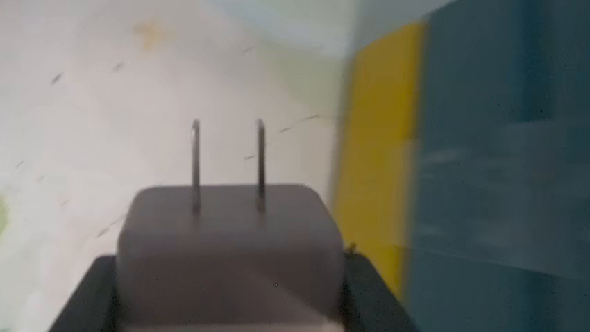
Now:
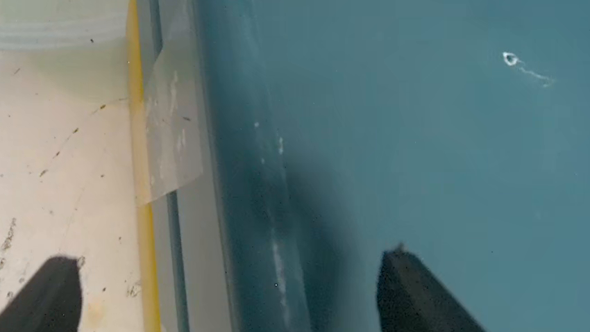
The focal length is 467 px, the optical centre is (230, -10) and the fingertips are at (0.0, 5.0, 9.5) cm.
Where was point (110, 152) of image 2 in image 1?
[312, 163]
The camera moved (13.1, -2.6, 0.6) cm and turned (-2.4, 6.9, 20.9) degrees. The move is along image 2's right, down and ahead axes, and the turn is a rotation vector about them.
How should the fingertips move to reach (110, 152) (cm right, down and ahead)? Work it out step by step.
In image 1: (312, 163)
Lens distortion: small
Without the rotation = (312, 163) rotated by (2.4, -6.9, -20.9) degrees = (306, 109)
Parallax in x = 306 - 110 = 196 px
Pixels from centre = 306 - 230 = 76 px
Depth = (focal length * move right - pixels from centre * move ahead) / parallax = (467 * 13.1 - 76 * 0.6) / 196 = (6117.7 - 45.6) / 196 = 6072.1 / 196 = 31.0 cm
Right of the camera: about -7.9 cm
Down from the camera: about 10.0 cm
Offset = (right, down, depth) - fingertips = (-7.9, 10.0, 31.0) - (0.0, 5.0, 9.5) = (-7.9, 5.0, 21.5) cm
If I closed now, would that point be between the fingertips? no
